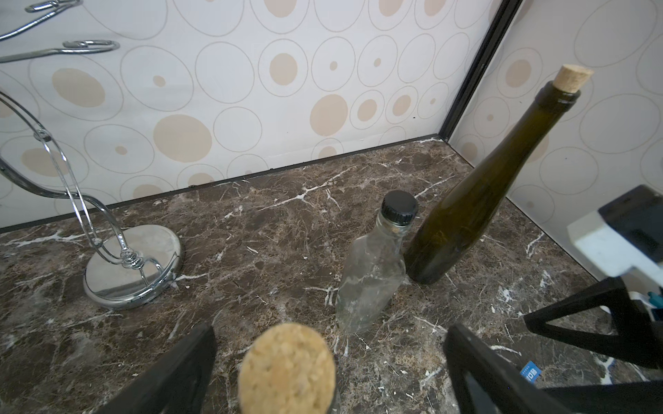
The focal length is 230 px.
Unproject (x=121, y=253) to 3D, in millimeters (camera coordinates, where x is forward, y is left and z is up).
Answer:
(380, 340, -73)

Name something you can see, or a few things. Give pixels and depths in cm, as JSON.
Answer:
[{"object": "cork", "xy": [287, 370], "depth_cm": 5.5}]

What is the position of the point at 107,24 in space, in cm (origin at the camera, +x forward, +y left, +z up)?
(33.7, 32.2, 24.8)

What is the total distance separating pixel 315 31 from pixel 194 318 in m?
0.53

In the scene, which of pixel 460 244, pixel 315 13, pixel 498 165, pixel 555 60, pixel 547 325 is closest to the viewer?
pixel 547 325

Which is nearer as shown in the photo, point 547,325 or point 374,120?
point 547,325

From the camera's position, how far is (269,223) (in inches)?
19.34

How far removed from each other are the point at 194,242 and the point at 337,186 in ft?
1.07

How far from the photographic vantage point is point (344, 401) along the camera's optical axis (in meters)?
0.32

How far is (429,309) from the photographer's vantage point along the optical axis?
408 millimetres

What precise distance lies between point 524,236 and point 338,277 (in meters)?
0.44

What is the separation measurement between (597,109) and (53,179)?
3.523ft

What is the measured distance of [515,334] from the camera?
39.4 cm

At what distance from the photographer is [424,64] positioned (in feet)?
1.94

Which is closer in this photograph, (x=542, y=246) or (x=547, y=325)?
(x=547, y=325)

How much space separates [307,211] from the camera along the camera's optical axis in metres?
0.52

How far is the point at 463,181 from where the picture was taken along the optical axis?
0.31 metres

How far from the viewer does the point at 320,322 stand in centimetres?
38.1
